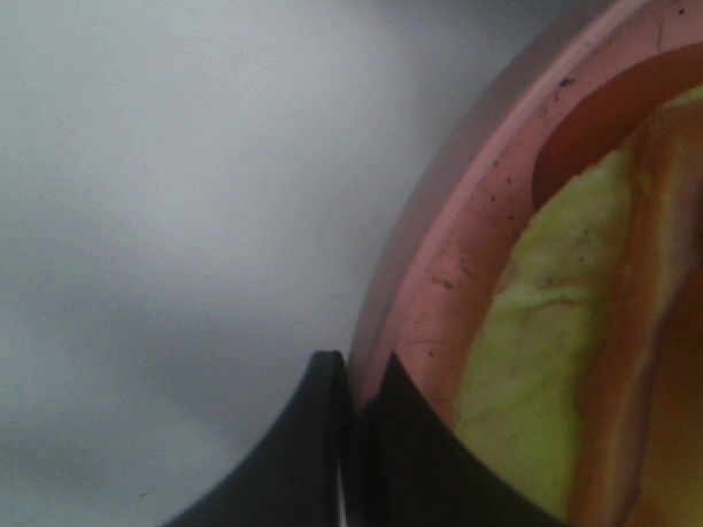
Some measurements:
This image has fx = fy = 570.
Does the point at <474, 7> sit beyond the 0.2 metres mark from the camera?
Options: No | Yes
Yes
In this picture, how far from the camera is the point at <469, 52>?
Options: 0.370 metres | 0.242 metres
0.242 metres
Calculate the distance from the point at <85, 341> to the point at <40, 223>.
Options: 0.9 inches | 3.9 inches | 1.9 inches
1.9 inches
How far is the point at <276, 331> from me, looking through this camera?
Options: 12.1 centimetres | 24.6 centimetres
24.6 centimetres
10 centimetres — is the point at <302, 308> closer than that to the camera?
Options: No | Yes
No
